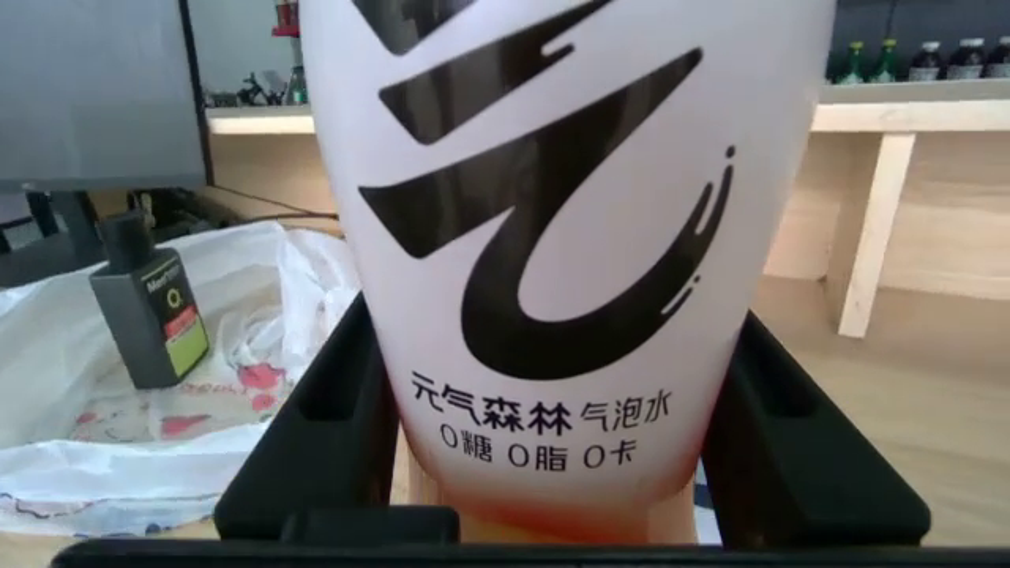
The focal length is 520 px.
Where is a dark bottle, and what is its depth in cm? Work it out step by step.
Location: (138, 284)
Opposite edges: (113, 216), (179, 380)
Span in pixels = sqrt((179 - 113)**2 + (380 - 216)**2) = 177 px
Real span ~ 13.4 cm
Distance from the camera = focal length * real span / span in pixels = 520 * 13.4 / 177 = 39.4 cm
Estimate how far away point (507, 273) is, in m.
0.066
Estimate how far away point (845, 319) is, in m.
0.461
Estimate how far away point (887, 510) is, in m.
0.066
